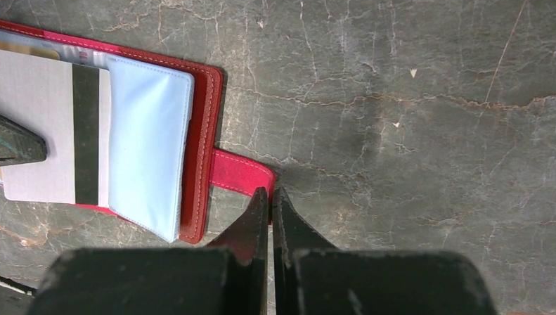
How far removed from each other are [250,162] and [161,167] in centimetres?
4.8

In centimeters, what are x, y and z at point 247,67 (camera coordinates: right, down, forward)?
(-1.5, -4.4, 14.8)

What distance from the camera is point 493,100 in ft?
0.431

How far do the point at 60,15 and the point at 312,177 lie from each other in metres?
0.159

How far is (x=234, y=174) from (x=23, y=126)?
0.119 metres

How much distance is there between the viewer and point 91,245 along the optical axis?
20.8 cm

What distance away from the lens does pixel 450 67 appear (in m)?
0.131

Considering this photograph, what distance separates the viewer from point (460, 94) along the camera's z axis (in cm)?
13.3

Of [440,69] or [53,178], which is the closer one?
[440,69]

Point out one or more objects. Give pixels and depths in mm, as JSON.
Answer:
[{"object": "open red card holder", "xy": [204, 130], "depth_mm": 160}, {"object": "grey table", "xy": [436, 130], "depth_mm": 140}, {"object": "pale card", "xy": [44, 130], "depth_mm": 165}]

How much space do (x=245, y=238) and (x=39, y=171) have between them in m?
0.157

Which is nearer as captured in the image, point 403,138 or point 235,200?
point 403,138

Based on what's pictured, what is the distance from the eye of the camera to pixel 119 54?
15.8 centimetres

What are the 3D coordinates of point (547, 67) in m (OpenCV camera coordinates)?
(0.110, -0.036, 0.124)

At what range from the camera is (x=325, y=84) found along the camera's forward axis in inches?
5.64

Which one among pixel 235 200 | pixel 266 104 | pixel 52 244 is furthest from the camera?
pixel 52 244

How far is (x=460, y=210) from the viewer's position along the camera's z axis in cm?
14.9

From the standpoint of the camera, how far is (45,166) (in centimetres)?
17.2
